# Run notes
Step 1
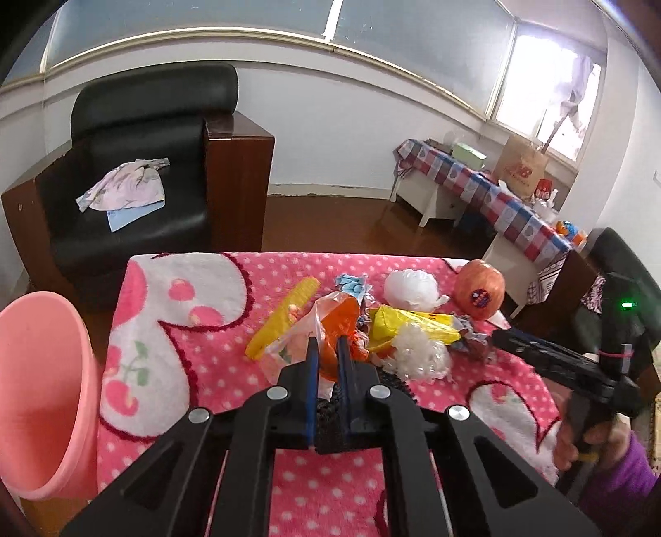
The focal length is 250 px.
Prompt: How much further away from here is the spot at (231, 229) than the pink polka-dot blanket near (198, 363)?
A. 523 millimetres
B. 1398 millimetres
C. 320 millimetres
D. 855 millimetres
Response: A. 523 millimetres

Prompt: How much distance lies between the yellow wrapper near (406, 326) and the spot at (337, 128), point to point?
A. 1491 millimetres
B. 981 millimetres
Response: A. 1491 millimetres

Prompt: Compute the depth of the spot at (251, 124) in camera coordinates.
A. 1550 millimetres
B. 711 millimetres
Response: B. 711 millimetres

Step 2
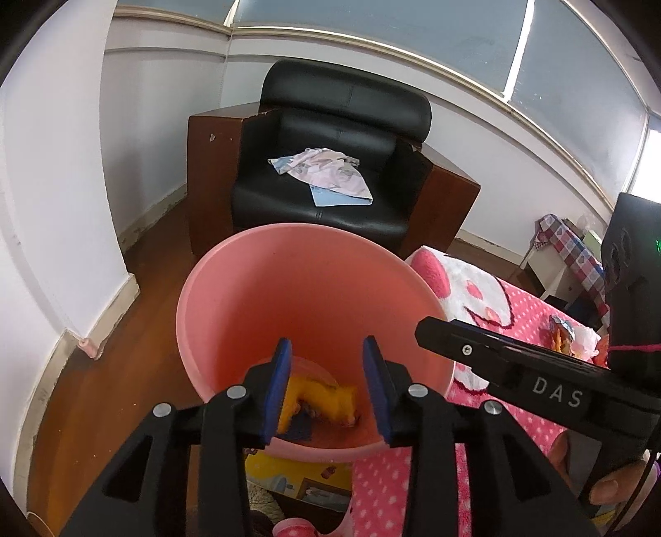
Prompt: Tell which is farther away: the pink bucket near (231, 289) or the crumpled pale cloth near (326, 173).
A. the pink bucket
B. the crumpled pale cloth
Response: B. the crumpled pale cloth

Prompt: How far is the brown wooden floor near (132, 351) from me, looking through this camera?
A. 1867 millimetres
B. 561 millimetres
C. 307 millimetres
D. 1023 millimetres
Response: B. 561 millimetres

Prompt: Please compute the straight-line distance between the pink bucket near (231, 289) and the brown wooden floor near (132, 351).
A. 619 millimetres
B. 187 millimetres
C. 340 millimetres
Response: A. 619 millimetres

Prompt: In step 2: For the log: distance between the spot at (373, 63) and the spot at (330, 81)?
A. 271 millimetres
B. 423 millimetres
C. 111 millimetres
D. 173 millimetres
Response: A. 271 millimetres

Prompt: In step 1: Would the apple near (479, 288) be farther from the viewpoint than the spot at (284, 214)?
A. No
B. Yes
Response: A. No

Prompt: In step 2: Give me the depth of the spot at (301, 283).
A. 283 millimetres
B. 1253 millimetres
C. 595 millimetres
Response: A. 283 millimetres

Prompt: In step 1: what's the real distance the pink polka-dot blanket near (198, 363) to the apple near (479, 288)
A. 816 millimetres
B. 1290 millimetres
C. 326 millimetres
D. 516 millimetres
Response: C. 326 millimetres

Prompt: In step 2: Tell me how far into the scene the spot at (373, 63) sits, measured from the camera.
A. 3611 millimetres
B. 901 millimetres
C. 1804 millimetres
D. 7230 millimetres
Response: B. 901 millimetres

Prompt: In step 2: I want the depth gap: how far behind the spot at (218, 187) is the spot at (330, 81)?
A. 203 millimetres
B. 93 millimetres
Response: A. 203 millimetres

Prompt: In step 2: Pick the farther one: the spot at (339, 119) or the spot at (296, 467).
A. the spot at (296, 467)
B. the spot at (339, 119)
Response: B. the spot at (339, 119)

